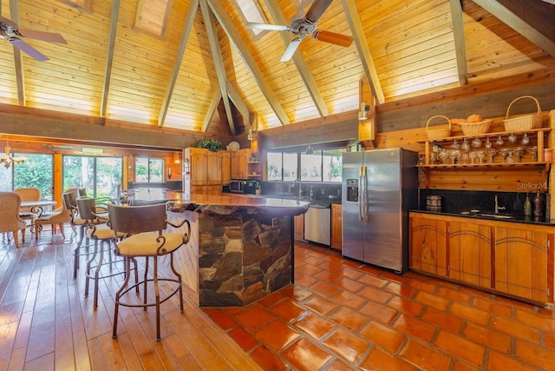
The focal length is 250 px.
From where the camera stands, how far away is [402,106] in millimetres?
4070

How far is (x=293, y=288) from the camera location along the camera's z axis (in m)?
2.96

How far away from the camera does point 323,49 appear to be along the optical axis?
422 cm

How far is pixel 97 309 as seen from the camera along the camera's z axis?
2443 millimetres

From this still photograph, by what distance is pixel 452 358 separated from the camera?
1.82 meters

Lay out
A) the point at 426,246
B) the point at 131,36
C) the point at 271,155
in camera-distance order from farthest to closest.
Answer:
the point at 271,155, the point at 131,36, the point at 426,246

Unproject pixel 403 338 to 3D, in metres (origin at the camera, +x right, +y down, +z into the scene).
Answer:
(1.04, 1.25, 2.04)

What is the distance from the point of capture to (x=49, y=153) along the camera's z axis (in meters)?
7.33

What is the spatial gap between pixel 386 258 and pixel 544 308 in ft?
5.13

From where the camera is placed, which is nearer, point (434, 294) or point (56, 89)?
point (434, 294)

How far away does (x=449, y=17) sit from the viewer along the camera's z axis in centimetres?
309

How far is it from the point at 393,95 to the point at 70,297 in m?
5.21

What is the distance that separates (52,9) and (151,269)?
14.5 feet

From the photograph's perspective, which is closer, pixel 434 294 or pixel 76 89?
pixel 434 294

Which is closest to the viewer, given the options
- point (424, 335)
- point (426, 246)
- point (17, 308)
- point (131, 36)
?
point (424, 335)

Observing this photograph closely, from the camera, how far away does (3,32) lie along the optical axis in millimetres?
2732

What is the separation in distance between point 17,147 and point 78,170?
1.53 metres

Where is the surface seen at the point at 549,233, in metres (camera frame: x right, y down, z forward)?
(2.76, 0.49, 2.53)

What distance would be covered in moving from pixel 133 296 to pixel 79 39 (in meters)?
4.56

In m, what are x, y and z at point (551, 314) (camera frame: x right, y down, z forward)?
(2.71, 1.26, 2.45)

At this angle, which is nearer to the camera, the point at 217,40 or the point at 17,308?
the point at 17,308

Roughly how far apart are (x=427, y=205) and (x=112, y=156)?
9.28m

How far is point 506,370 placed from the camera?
1708 millimetres
